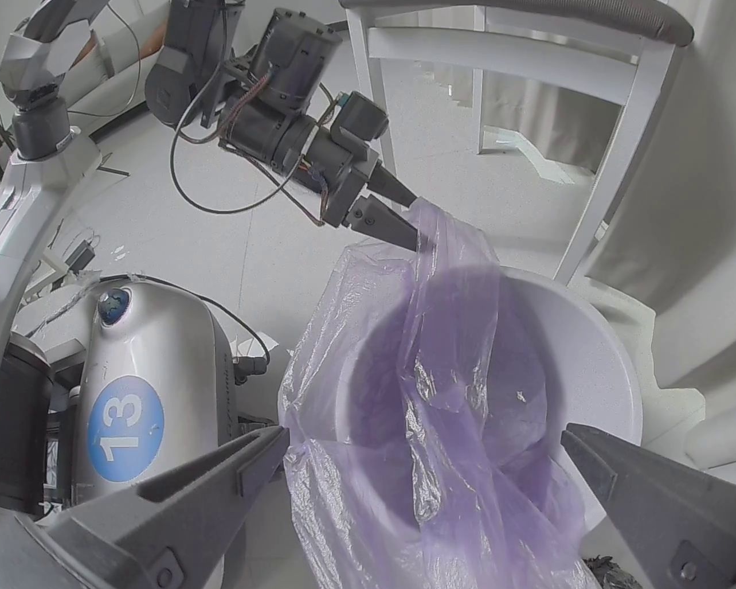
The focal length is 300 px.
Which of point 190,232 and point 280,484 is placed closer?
point 280,484

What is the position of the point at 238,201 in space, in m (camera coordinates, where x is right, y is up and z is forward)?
(-0.380, 0.264, 0.820)

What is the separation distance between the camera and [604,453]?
0.195 ft

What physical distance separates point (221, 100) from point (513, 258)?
1.700ft

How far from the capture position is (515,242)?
0.542m

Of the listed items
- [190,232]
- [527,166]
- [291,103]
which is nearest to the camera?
[291,103]

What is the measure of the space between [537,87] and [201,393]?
87.6 centimetres

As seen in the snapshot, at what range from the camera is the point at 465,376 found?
0.224 metres

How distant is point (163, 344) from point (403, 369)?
23.4 cm

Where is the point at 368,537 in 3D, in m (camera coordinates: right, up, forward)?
(-0.005, -0.135, 0.140)

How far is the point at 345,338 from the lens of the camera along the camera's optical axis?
8.83 inches

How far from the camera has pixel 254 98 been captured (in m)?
0.199

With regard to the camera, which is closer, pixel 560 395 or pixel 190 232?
pixel 560 395

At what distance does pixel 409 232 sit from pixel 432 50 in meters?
0.219

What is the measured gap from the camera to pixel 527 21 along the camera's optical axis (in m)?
0.381

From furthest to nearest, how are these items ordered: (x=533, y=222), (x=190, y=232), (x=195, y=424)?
1. (x=190, y=232)
2. (x=533, y=222)
3. (x=195, y=424)

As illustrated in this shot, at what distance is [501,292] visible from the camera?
25.2 centimetres

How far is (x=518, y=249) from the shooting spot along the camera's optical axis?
1.740 ft

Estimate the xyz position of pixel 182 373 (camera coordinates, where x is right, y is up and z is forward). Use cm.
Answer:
(-17.7, -7.4, 25.9)

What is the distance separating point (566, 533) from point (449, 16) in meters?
1.168

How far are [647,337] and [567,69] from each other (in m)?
0.456

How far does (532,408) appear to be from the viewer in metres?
0.242

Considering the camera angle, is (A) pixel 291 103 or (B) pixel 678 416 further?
(B) pixel 678 416
